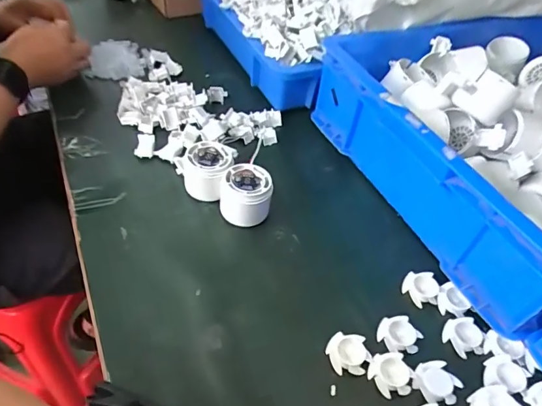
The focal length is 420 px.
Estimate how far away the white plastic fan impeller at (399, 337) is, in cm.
42.1
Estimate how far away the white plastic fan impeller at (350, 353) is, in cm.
40.3
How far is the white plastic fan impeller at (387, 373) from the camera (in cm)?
39.2
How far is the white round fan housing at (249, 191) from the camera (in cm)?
49.1
